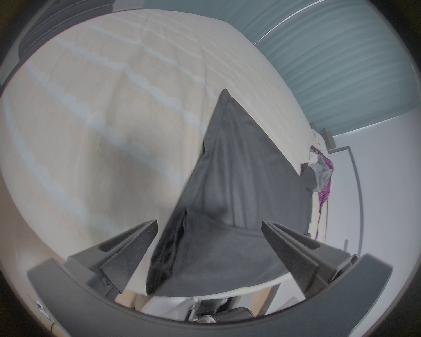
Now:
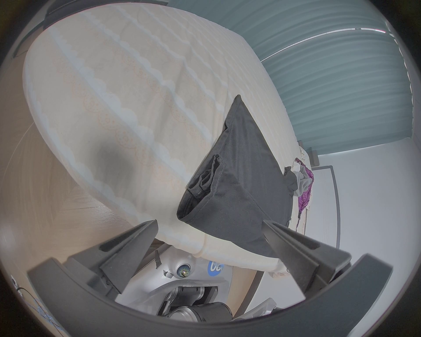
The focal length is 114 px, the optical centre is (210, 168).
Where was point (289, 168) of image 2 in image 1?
[306, 164]
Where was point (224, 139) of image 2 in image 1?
[202, 171]
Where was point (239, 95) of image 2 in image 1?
[225, 90]
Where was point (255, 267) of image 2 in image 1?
[269, 286]
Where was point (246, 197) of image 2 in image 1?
[247, 236]
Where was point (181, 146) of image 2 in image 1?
[130, 209]
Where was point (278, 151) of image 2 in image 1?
[291, 147]
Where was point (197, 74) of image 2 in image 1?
[150, 81]
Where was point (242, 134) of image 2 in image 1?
[235, 149]
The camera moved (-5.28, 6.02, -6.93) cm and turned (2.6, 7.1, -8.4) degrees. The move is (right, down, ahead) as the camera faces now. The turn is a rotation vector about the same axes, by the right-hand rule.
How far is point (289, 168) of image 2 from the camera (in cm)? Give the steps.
Same point in image 1: (306, 164)
Lens distortion: too large to triangulate
Estimated depth ≈ 49.6 cm
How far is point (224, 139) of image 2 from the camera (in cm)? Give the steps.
Same point in image 1: (202, 171)
Lens distortion: small
Corrected for the turn = (202, 171) rotated by (-2.6, -7.1, 8.4) degrees = (187, 174)
Disparity in x = 187 - 224 = -37 px
Pixels from centre = 187 - 210 = -23 px
Depth = (focal length · move right - pixels from centre · move ahead) / disparity = (114 · (-5.28) - (-23) · (-6.93)) / (-37) = (-601.92 - 159.39) / (-37) = -761.31 / (-37) = 20.6 cm
